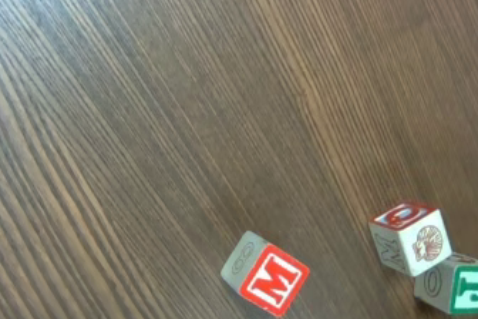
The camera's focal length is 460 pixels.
<question>Give your best guess for how wide the red-faced cube @ 406,228 is. I need it in centimeters.</question>
<answer>around 3.9 centimetres</answer>
